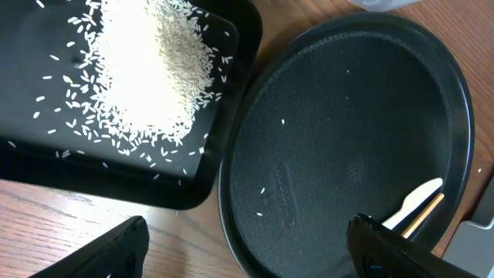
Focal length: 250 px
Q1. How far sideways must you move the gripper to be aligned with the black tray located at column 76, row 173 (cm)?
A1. left 15.1 cm

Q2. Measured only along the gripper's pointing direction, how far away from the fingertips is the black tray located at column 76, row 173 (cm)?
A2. 11.1 cm

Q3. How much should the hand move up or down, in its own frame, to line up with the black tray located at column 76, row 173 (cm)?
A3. down 5.0 cm

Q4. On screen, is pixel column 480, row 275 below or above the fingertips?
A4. below

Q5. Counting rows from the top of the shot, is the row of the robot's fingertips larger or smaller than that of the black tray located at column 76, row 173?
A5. larger

